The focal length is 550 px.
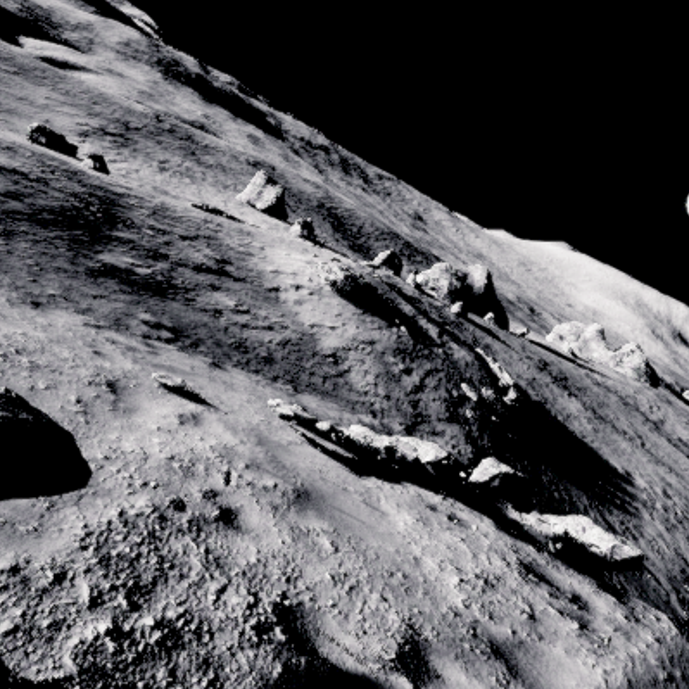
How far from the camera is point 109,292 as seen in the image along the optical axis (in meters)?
13.5

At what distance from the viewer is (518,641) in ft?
18.7

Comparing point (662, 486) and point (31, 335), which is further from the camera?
point (662, 486)

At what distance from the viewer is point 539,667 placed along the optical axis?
5.35 metres

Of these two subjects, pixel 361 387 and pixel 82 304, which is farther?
pixel 361 387

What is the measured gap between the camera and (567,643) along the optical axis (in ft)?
19.4

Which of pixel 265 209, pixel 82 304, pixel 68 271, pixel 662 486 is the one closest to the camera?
pixel 82 304

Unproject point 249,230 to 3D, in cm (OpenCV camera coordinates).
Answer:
(-623, -766, 3608)

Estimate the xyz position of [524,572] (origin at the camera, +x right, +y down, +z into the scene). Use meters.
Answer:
(2.27, 2.80, 7.35)

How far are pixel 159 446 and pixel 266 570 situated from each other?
214 centimetres

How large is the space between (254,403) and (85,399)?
4.20 meters

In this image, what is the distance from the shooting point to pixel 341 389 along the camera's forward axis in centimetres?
1902

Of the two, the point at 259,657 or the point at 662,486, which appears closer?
the point at 259,657

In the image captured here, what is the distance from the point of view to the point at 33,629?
348 centimetres

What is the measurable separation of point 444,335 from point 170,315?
2232 cm

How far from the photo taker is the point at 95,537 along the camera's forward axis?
448 centimetres

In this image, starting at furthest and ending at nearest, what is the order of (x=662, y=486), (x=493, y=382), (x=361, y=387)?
(x=662, y=486)
(x=493, y=382)
(x=361, y=387)

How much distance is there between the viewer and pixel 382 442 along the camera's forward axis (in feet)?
31.2

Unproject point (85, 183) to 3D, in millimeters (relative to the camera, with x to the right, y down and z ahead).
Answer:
(-10649, -6696, 22484)

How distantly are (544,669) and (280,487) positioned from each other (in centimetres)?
315

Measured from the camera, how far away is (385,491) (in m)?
9.05

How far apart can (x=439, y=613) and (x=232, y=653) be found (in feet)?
8.17

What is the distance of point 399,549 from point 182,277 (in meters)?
14.2
